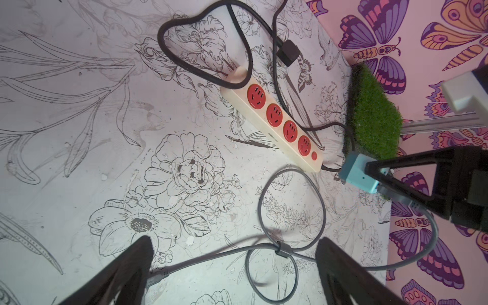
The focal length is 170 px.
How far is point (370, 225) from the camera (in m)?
0.534
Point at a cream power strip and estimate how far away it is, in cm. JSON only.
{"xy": [253, 102], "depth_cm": 26.5}
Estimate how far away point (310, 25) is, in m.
0.415
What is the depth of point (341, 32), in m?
0.476
